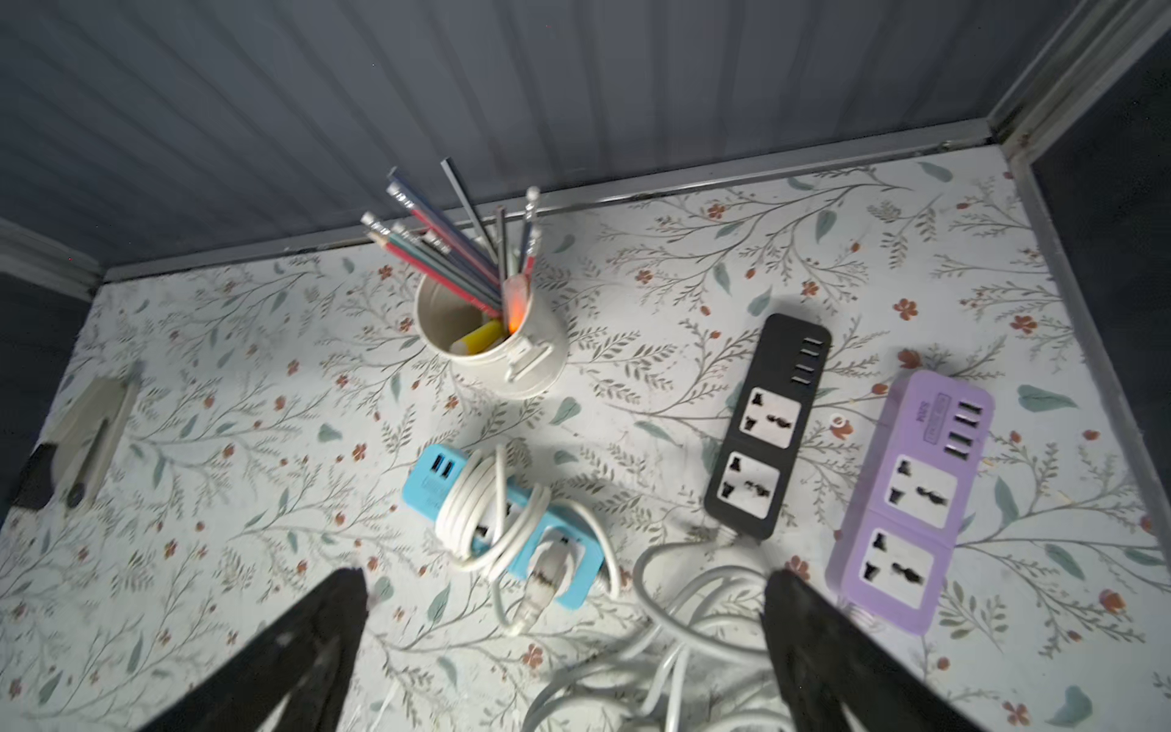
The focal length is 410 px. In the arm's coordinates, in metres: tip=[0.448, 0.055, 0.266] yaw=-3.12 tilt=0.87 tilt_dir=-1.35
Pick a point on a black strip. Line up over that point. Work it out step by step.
Black strip: at (767, 430)
Spot straight below the gripper: (640, 557)
Error right in the image ≈ 0.097 m
Error up in the image ≈ 0.081 m
Image right, in the arm's axes = (cos(yaw), sin(yaw)) = (cos(-3.12), sin(-3.12)) = (-1.000, -0.022)
Image up, in the arm's axes = (-sin(yaw), cos(yaw)) = (0.022, -1.000)
Move = error right × image right + error up × image up = 0.097 × (-1.000, -0.022) + 0.081 × (0.022, -1.000) = (-0.095, -0.083) m
New position = tip + move = (0.448, 0.055) + (-0.095, -0.083) = (0.353, -0.028) m
Distance to move = √((-0.095)² + (-0.083)²) = 0.126 m
Already lined up (within 0.02 m)? 0.126 ≥ 0.02, so no
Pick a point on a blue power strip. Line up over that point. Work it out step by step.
Blue power strip: at (430, 488)
Spot straight below the gripper: (640, 557)
Error right in the image ≈ -0.154 m
Error up in the image ≈ 0.042 m
Image right, in the arm's axes = (cos(yaw), sin(yaw)) = (cos(-3.12), sin(-3.12)) = (-1.000, -0.022)
Image up, in the arm's axes = (-sin(yaw), cos(yaw)) = (0.022, -1.000)
Move = error right × image right + error up × image up = -0.154 × (-1.000, -0.022) + 0.042 × (0.022, -1.000) = (0.155, -0.039) m
New position = tip + move = (0.448, 0.055) + (0.155, -0.039) = (0.603, 0.016) m
Distance to move = √(0.155² + (-0.039)²) = 0.160 m
Already lined up (within 0.02 m)? 0.160 ≥ 0.02, so no
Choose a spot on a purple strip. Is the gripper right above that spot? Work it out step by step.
Purple strip: at (912, 501)
Spot straight below the gripper: (640, 557)
Error right in the image ≈ 0.177 m
Error up in the image ≈ 0.034 m
Image right, in the arm's axes = (cos(yaw), sin(yaw)) = (cos(-3.12), sin(-3.12)) = (-1.000, -0.022)
Image up, in the arm's axes = (-sin(yaw), cos(yaw)) = (0.022, -1.000)
Move = error right × image right + error up × image up = 0.177 × (-1.000, -0.022) + 0.034 × (0.022, -1.000) = (-0.176, -0.038) m
New position = tip + move = (0.448, 0.055) + (-0.176, -0.038) = (0.272, 0.017) m
Distance to move = √((-0.176)² + (-0.038)²) = 0.180 m
Lined up (within 0.02 m)? 0.180 ≥ 0.02, so no
